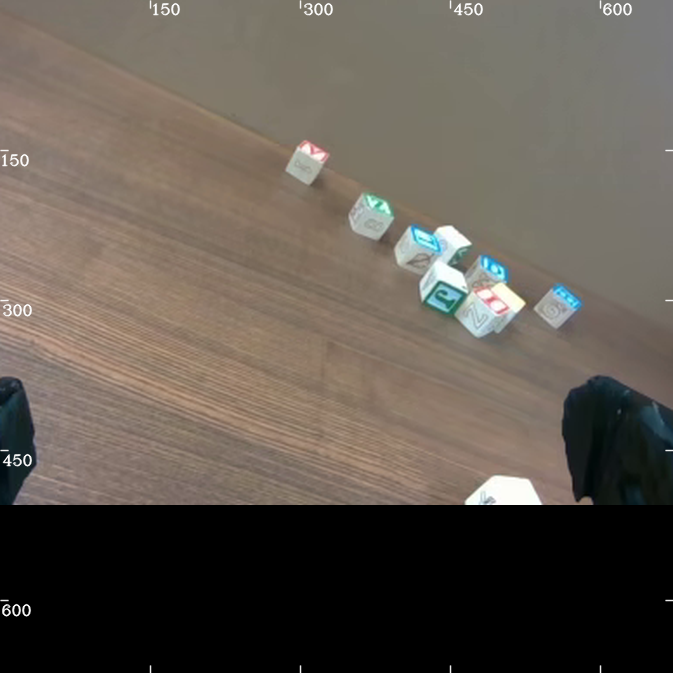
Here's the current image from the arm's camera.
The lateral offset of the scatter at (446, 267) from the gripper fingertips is 12.1 centimeters right.
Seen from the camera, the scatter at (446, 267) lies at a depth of 50.0 centimeters.
